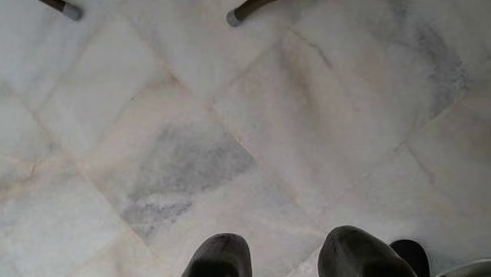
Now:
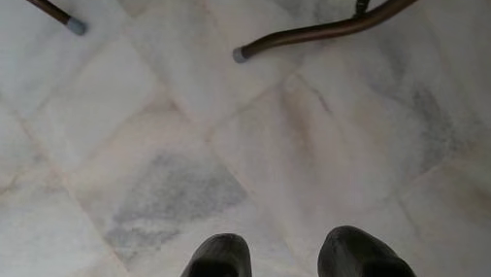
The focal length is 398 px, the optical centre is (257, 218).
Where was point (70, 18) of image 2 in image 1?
[65, 5]
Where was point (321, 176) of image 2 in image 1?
[327, 132]
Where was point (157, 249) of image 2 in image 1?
[172, 222]
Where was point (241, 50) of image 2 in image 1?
[234, 12]
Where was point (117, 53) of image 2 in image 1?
[115, 34]
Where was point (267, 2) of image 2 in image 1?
out of view
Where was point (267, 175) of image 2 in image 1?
[272, 138]
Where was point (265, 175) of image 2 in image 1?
[270, 138]
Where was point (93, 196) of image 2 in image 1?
[107, 177]
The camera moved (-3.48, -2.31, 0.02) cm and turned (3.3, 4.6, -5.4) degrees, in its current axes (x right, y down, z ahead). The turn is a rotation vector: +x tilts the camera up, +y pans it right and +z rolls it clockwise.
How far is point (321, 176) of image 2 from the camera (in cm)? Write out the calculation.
Match in image 1: (327, 132)
Lens distortion: small
Corrected for the turn = (327, 132) rotated by (-3.3, -4.6, 5.4) degrees = (300, 162)
Parallax in x = 300 - 321 = -21 px
Pixels from centre = 300 - 257 = 43 px
Depth = (focal length * move right - pixels from centre * move ahead) / parallax = (398 * (-3.48) - 43 * 0.02) / (-21) = (-1385.04 - 0.86) / (-21) = -1385.9 / (-21) = 66.0 cm
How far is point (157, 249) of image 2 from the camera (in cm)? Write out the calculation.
Match in image 1: (172, 222)
Lens distortion: small
Corrected for the turn = (172, 222) rotated by (-3.3, -4.6, 5.4) degrees = (137, 236)
Parallax in x = 137 - 157 = -20 px
Pixels from centre = 137 - 257 = -120 px
Depth = (focal length * move right - pixels from centre * move ahead) / parallax = (398 * (-3.48) - (-120) * 0.02) / (-20) = (-1385.04 - (-2.4)) / (-20) = -1382.64 / (-20) = 69.1 cm
